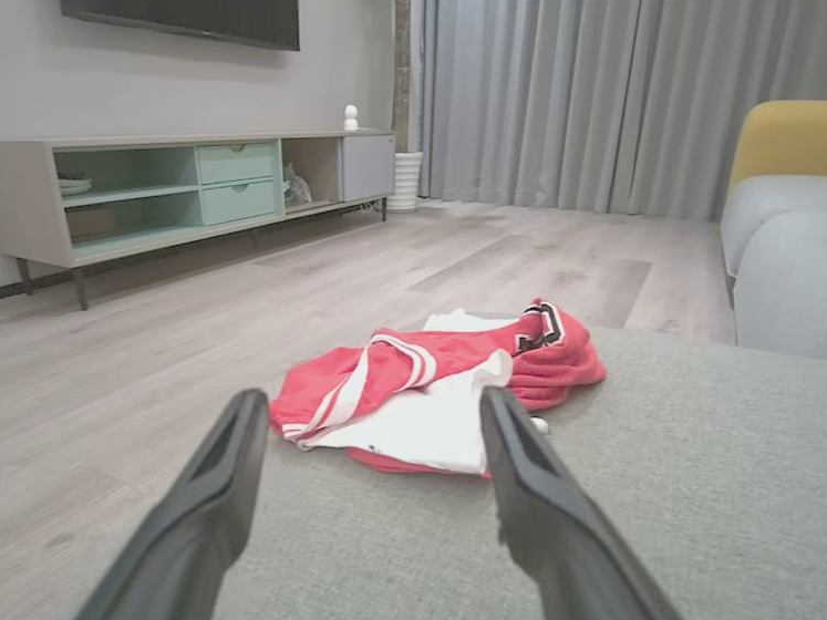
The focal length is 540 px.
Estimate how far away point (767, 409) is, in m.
0.35
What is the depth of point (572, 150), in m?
3.49
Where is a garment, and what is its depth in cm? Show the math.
Location: (378, 400)
Edge pixels: (286, 437), (599, 361)
Size in pixels = sqrt((599 - 286)**2 + (437 - 361)**2) = 322 px
Real size ~ 22.0 cm
Depth = focal length * real size / size in pixels = 540 * 22.0 / 322 = 36.9 cm
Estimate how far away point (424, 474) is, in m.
0.31
